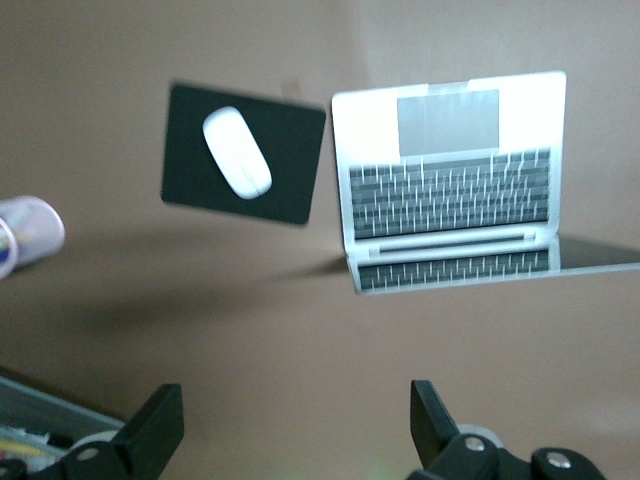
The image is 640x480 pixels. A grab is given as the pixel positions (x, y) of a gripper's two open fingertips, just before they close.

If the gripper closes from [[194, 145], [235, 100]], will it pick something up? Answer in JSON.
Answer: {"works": false, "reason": "slips"}

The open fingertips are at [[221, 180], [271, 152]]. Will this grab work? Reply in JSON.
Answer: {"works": true}

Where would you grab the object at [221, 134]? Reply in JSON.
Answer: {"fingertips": [[214, 168], [264, 141]]}

